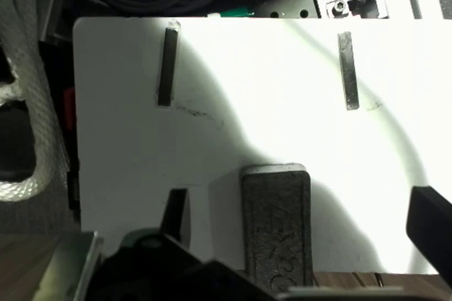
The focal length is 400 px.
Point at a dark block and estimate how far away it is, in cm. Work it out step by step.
Location: (276, 228)
Edge pixels: (243, 230), (310, 226)
Apparent size = √((310 - 243)² + (230 - 226)²) = 67 px
Actual size ≈ 5.0 cm
Depth = focal length · actual size / apparent size = 400 · 5.0 / 67 = 29.9 cm
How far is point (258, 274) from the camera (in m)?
0.307
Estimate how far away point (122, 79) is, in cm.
31.3
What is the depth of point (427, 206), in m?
0.146
